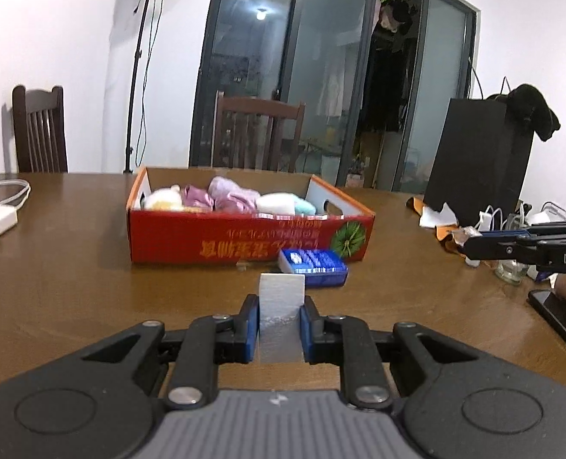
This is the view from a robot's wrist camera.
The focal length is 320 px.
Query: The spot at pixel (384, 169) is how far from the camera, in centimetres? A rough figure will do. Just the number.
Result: 280
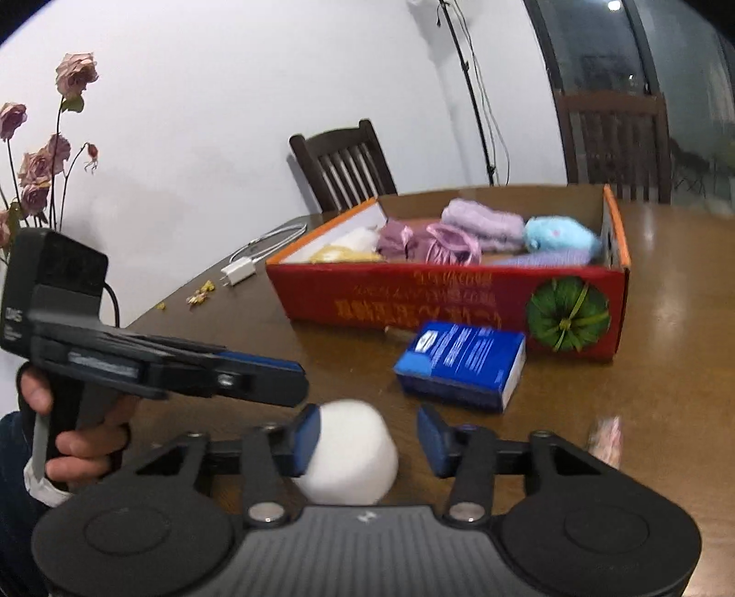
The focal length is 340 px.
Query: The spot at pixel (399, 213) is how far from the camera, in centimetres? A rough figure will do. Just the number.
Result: 47
